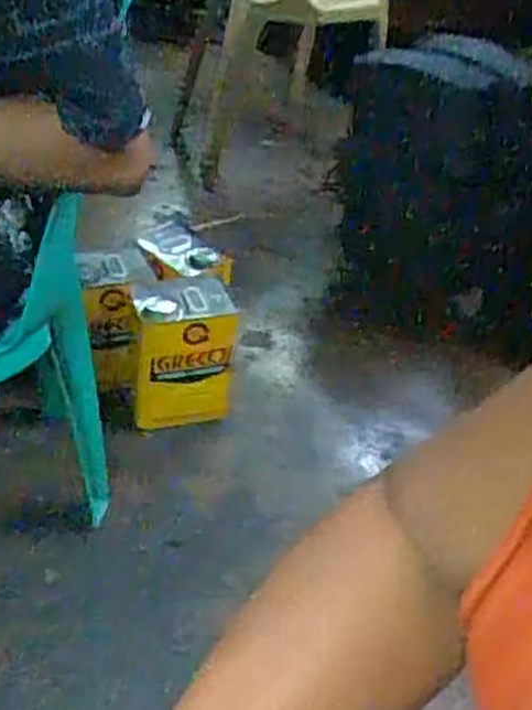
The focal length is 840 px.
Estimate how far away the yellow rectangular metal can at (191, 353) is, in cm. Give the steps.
Opposite edges: (185, 277), (185, 425)
Physical size ≈ 23.7 cm
Size in pixels = 425 − 277 = 148 px
Depth = focal length × physical size / size in pixels = 840 × 23.7 / 148 = 134.5 cm
